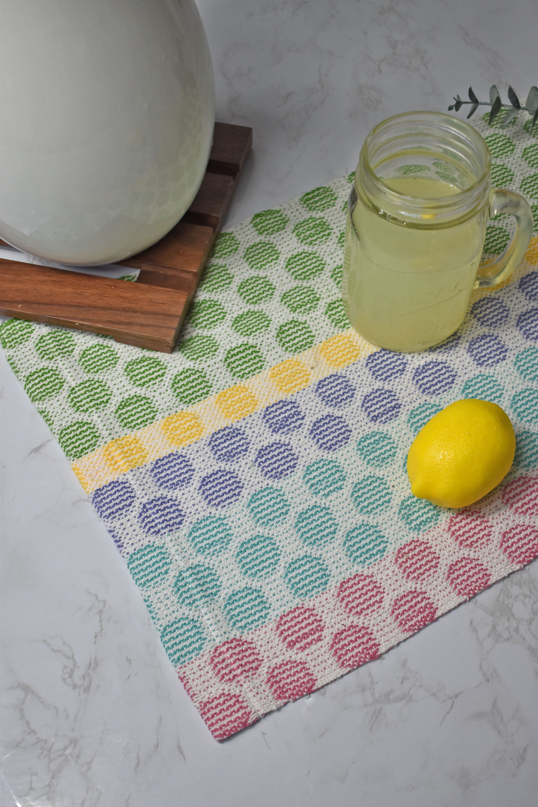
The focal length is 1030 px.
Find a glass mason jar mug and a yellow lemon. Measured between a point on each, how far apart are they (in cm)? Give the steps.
Glass mason jar mug: pixel (423, 230), depth ≈ 54.6 cm
Yellow lemon: pixel (461, 453), depth ≈ 54.6 cm
Offset in the image plane ≈ 12.0 cm
Depth offset = 54.6 - 54.6 = 0.0 cm
Total distance = √(offset in the image plane² + depth offset²) = √(12.0² + 0.0²) = 12.0 cm
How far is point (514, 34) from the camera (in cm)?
78.8
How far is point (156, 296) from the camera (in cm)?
63.5
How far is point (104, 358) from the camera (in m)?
0.64
